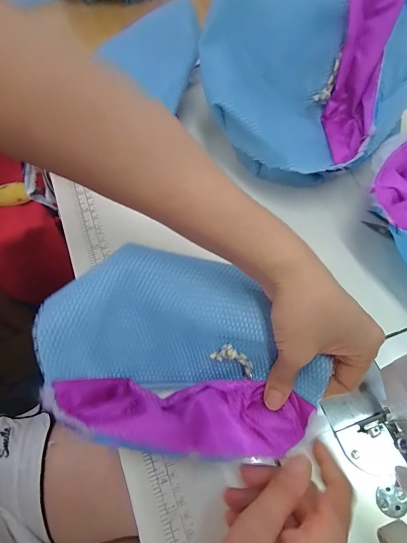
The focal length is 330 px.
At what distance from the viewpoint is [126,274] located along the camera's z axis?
25.1cm

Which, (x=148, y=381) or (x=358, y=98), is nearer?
(x=148, y=381)

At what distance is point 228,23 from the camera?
1.150 feet

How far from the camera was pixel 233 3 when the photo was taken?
0.343 m

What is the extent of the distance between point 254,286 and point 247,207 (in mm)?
86

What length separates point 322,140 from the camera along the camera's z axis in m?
0.353

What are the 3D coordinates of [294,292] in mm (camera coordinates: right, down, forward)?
(58, 16, 207)

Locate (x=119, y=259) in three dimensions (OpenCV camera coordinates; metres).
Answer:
(-0.063, -0.006, 0.255)

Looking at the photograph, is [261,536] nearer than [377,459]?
Yes

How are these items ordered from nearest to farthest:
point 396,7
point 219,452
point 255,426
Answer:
point 219,452, point 255,426, point 396,7

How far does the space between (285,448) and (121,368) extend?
0.455 ft

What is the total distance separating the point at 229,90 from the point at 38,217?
0.374 metres

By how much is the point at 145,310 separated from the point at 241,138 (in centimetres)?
19.7

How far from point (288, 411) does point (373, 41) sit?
34.5 cm

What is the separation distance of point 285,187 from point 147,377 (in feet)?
0.849

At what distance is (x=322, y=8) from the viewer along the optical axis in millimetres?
335

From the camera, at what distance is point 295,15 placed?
0.343 m

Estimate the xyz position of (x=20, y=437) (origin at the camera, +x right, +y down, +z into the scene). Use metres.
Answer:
(-0.231, 0.214, 0.401)

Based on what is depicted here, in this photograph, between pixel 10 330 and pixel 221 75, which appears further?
pixel 10 330

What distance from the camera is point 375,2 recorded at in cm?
32.1

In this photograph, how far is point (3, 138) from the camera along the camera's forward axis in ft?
0.607

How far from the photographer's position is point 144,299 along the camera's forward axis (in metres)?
0.252

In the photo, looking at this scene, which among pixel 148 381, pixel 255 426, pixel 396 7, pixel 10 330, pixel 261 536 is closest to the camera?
pixel 261 536
